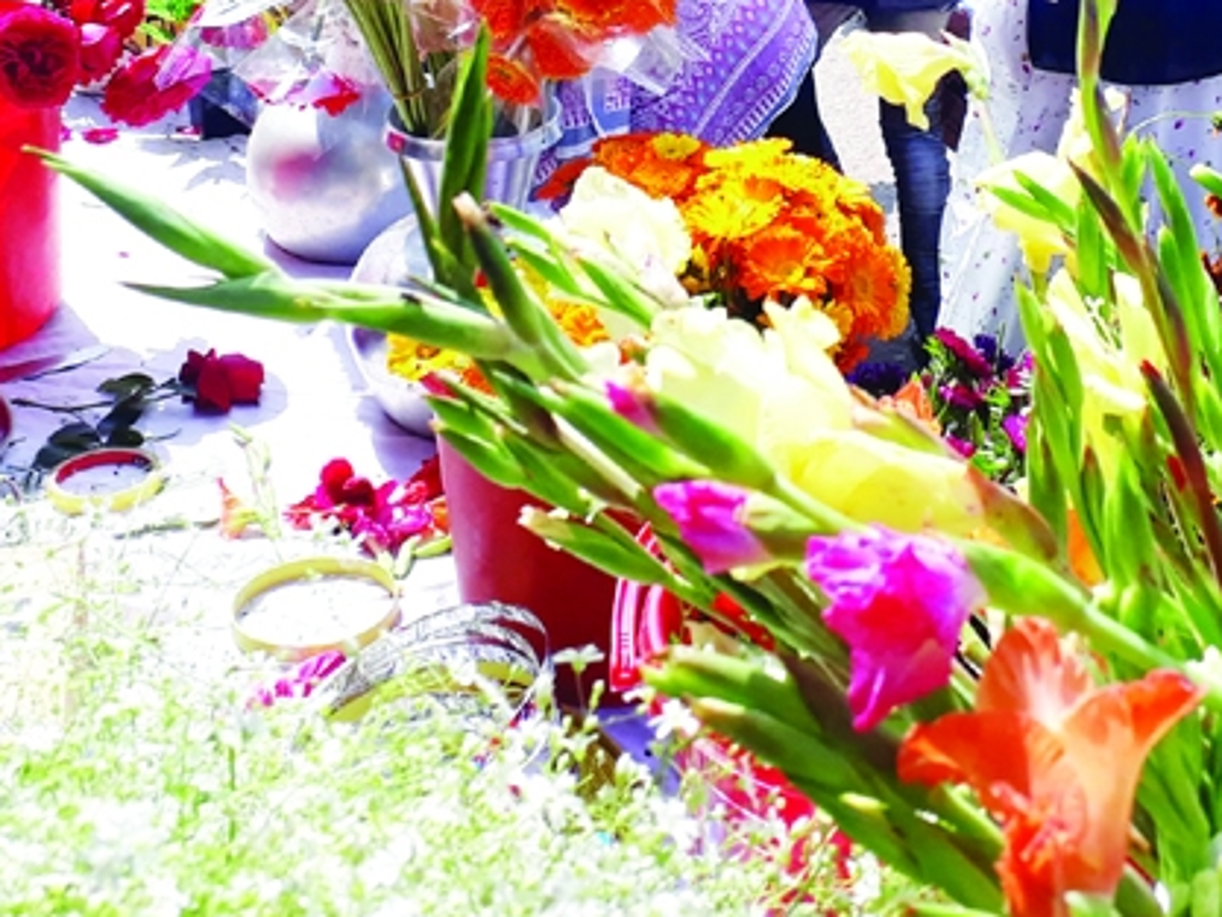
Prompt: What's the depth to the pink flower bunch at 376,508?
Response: 216 centimetres

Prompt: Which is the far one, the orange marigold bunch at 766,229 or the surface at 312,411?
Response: the surface at 312,411

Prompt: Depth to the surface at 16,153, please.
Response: 234 centimetres

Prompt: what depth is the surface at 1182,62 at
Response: 292 centimetres

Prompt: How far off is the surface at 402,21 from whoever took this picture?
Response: 228 centimetres

